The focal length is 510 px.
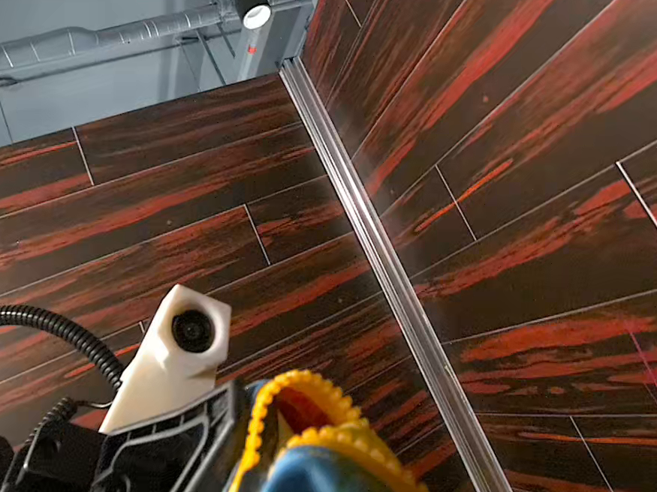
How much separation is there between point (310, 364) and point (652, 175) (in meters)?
0.540

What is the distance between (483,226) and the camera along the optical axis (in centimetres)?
69.5

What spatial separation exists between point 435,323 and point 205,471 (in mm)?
769

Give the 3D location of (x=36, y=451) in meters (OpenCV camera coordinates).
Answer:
(-0.104, 0.068, 0.173)

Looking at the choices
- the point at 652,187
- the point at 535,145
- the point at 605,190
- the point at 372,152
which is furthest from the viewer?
the point at 372,152

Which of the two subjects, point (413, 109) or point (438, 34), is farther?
point (413, 109)

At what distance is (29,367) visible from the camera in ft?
2.269

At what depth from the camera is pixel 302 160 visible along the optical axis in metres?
0.952

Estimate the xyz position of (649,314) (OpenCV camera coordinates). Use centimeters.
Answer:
(30.7, 5.9, 53.6)

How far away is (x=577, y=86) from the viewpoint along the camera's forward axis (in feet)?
1.671

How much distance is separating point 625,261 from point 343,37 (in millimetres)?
507

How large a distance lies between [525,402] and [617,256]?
0.284 meters

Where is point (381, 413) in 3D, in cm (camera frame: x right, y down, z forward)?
(8.2, 25.5, 86.6)

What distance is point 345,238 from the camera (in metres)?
0.935

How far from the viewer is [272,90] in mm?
974

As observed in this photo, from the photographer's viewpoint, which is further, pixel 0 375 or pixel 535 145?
pixel 0 375

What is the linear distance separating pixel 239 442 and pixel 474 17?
562 mm

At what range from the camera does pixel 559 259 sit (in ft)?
1.982

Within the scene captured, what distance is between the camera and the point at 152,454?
0.571ft

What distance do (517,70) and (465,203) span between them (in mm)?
193

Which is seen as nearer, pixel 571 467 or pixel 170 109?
pixel 571 467

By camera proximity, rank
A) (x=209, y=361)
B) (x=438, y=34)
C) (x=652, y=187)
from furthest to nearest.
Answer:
(x=438, y=34), (x=652, y=187), (x=209, y=361)

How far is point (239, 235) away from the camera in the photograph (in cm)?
86.3
